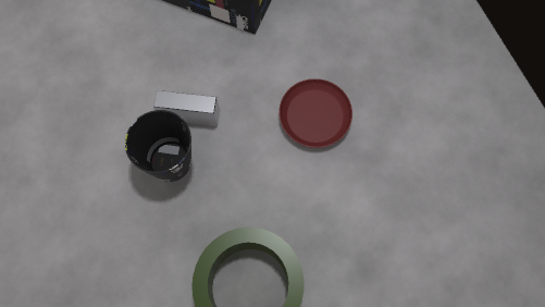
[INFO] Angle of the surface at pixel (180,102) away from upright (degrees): 90°
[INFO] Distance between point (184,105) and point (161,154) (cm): 6.4 cm
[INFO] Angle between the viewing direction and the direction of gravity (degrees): 17°
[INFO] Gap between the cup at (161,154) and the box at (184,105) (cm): 1.9 cm
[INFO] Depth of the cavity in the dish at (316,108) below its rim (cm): 1.1 cm
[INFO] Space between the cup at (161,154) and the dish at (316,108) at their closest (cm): 10.2 cm
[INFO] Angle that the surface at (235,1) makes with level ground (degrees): 90°
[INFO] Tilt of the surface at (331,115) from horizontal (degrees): 0°
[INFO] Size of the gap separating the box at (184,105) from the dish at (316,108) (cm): 6.7 cm
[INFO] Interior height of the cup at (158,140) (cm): 7.4 cm
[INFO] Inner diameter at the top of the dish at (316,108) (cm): 7.9 cm
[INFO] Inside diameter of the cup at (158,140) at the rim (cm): 6.2 cm
